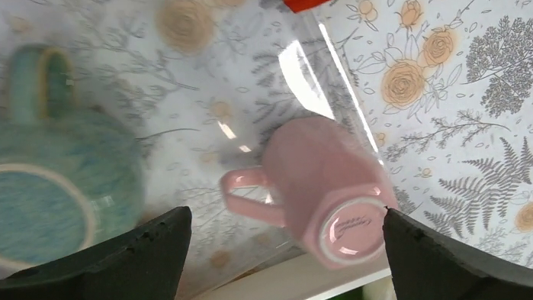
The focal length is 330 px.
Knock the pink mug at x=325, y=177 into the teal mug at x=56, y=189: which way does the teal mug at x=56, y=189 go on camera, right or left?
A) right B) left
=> B)
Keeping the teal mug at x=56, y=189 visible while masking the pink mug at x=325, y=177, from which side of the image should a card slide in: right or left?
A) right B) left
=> A)
